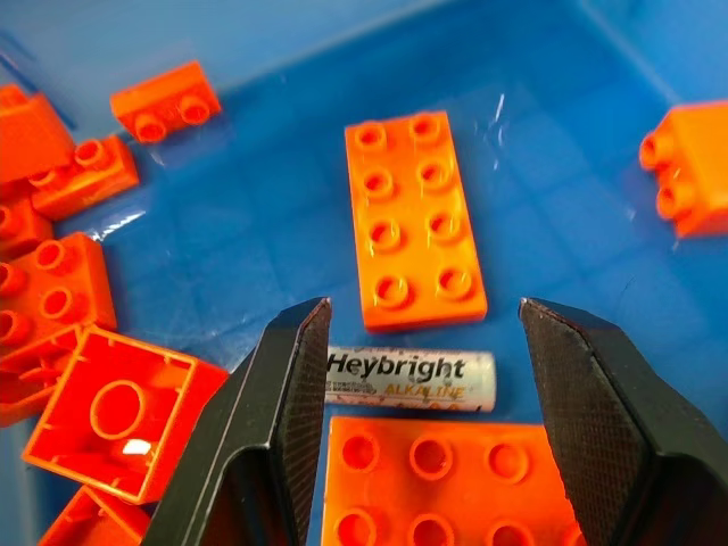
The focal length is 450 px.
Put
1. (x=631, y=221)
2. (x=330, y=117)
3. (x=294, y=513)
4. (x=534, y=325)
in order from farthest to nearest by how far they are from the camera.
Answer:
1. (x=330, y=117)
2. (x=631, y=221)
3. (x=534, y=325)
4. (x=294, y=513)

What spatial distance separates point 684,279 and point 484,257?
0.176ft

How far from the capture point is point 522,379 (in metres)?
0.12

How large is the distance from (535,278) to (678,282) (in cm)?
3.8

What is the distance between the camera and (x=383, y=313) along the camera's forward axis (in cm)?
11.8

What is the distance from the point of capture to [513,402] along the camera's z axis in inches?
4.43

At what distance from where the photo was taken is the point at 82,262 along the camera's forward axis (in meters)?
0.14

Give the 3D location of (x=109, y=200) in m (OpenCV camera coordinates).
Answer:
(-0.089, -0.026, 0.159)

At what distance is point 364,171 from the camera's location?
0.442ft

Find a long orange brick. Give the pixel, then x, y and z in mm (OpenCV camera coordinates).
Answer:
[416, 222], at (17, -14, 127)

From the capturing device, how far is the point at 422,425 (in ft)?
0.34

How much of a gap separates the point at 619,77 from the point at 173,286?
0.539 feet

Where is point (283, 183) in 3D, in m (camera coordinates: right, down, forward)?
(-0.025, -0.030, 0.150)

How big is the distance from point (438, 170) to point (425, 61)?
5.8 centimetres

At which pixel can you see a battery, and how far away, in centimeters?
(408,380), 11.1 centimeters

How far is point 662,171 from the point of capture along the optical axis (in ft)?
0.43

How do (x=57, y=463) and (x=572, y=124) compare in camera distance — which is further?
(x=572, y=124)

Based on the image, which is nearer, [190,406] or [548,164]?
[190,406]

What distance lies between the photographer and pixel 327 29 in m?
0.17
